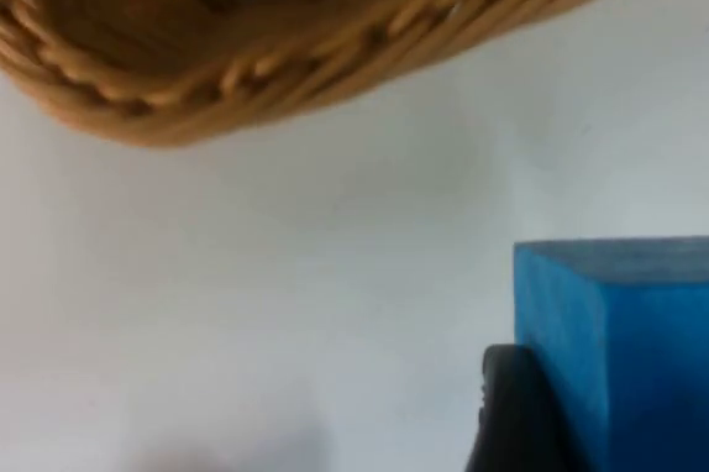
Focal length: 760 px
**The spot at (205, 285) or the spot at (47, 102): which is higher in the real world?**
The spot at (47, 102)

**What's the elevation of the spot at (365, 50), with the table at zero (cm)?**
6.3 cm

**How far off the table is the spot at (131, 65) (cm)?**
6.1 cm

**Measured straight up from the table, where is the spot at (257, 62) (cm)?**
6.5 cm

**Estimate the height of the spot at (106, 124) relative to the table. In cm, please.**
6.3 cm

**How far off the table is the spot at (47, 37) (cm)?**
6.6 cm

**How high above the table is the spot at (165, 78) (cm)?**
6.3 cm

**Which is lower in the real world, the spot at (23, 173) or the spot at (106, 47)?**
The spot at (23, 173)

